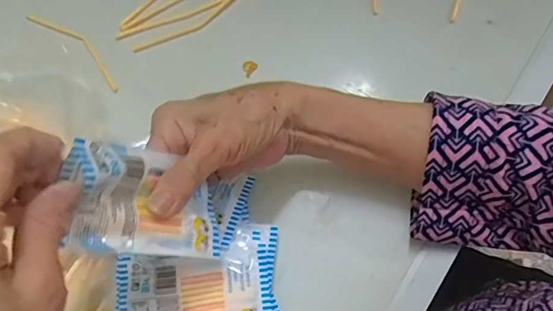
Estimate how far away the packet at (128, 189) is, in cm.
27.5
